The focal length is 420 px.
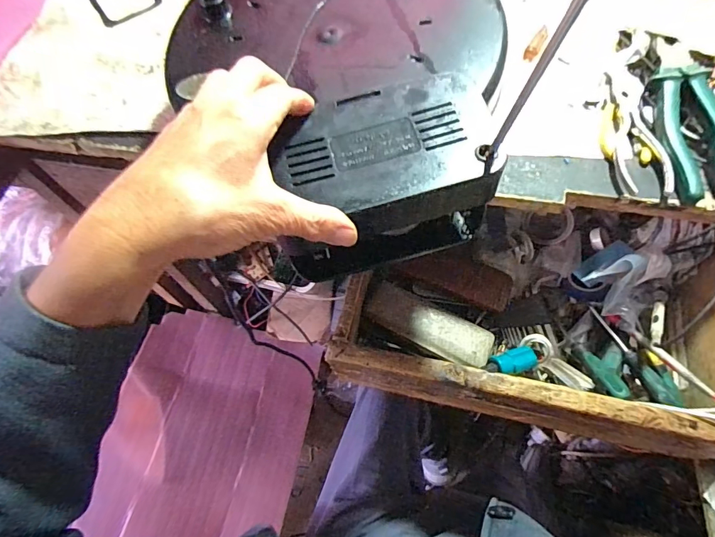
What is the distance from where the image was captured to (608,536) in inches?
30.95

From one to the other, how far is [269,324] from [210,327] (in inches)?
7.25

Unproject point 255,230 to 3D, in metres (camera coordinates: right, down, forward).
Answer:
(-0.056, -0.021, 0.231)

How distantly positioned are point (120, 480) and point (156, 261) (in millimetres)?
849

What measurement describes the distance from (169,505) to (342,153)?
2.957 feet

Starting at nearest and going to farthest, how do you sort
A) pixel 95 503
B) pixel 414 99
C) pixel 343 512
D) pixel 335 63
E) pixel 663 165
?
pixel 414 99 → pixel 335 63 → pixel 663 165 → pixel 343 512 → pixel 95 503

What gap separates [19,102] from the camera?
490 mm

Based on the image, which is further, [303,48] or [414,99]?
[303,48]

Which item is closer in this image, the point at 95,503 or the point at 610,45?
the point at 610,45

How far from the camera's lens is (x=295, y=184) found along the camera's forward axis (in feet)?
0.928

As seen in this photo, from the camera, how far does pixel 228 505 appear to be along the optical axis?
3.005 feet

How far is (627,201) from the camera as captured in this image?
0.396 meters

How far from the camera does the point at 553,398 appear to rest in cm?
39.0

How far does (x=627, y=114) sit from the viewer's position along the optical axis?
16.13 inches

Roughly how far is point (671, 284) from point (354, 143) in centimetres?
44.2

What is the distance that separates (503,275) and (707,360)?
0.221 metres

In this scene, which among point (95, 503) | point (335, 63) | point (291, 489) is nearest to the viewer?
point (335, 63)

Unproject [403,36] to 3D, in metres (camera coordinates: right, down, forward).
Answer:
(0.038, -0.190, 0.347)

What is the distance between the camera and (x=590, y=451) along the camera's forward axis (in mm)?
935

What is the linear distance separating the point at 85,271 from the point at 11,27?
603 mm

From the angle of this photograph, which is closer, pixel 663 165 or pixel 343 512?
pixel 663 165

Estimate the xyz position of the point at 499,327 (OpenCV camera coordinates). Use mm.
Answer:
(176, 73, 524)

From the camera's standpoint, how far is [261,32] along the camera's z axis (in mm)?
367
